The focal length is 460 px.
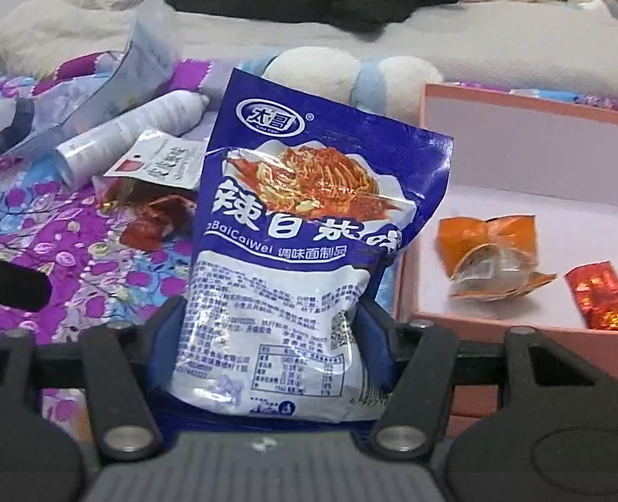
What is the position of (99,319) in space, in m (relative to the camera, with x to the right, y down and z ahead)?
(-0.168, 0.060, 0.352)

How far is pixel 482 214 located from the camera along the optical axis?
0.47 metres

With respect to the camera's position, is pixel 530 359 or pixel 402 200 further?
pixel 402 200

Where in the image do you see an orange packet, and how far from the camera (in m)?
[487,254], 0.372 m

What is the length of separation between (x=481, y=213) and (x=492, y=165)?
0.190 ft

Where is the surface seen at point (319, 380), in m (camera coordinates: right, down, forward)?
(0.003, 0.035, 0.122)

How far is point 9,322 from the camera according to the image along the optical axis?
0.35 m

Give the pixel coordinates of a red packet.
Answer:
[603,300]

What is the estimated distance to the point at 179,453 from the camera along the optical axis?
56 mm

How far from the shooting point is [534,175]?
18.84 inches

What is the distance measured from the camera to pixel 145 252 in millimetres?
427

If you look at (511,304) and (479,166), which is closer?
(511,304)

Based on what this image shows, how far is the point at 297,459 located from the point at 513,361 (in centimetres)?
4.6

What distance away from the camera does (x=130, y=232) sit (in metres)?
0.43

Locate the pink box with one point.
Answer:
(572, 344)

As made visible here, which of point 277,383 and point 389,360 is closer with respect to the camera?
point 389,360

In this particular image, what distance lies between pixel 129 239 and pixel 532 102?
1.417 ft

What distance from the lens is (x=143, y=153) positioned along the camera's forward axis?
1.703 ft

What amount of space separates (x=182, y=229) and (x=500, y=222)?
311 mm

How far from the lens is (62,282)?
0.38 m
